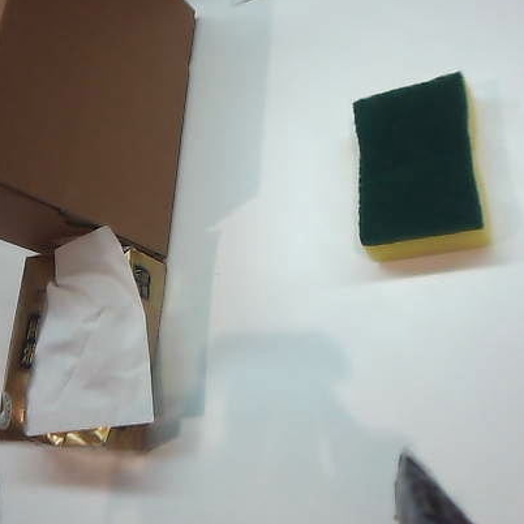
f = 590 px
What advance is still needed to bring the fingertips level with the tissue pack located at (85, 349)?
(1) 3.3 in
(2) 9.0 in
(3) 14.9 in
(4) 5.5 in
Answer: 2
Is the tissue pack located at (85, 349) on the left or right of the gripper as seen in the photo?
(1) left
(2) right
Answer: 1
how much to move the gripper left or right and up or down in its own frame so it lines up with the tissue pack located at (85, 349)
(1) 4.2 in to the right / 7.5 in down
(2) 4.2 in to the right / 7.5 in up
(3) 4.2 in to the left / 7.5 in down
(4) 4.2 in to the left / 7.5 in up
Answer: 3
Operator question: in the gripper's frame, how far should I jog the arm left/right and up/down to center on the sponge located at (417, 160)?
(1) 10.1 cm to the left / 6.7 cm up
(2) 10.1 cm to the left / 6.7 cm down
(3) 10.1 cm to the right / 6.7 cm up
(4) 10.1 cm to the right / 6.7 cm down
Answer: 4
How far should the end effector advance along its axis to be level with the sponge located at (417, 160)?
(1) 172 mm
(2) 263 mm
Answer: 2
